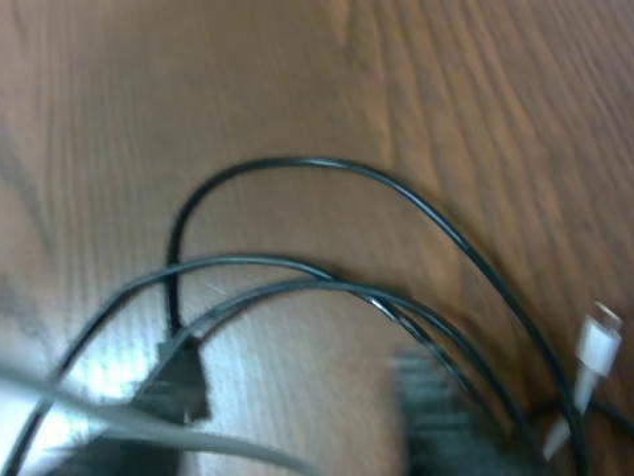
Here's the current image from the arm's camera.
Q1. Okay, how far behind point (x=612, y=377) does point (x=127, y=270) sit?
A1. 34 millimetres

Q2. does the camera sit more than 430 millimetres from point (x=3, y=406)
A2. no

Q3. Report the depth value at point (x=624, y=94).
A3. 205 millimetres

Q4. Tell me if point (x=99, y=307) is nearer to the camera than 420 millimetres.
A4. yes

